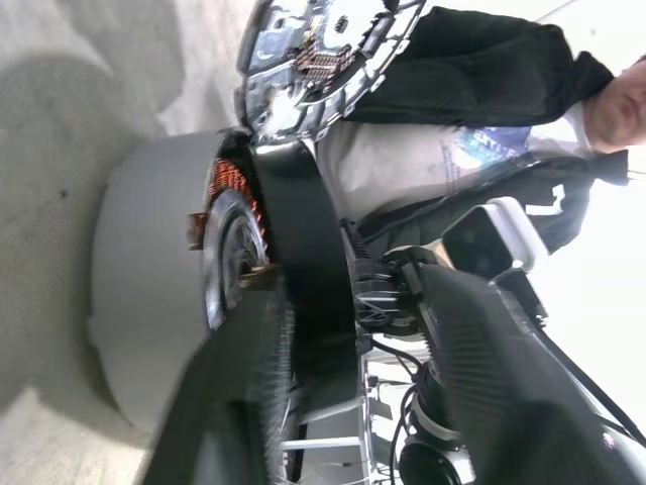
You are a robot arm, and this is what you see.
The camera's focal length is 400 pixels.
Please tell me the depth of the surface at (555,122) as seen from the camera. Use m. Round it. ~0.85 metres
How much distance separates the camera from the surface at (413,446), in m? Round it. ~0.38 metres
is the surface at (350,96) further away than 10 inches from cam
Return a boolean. false
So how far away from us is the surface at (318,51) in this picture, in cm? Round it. ~13 centimetres
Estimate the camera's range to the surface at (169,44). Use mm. ~186 millimetres
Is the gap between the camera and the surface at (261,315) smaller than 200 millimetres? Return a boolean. true
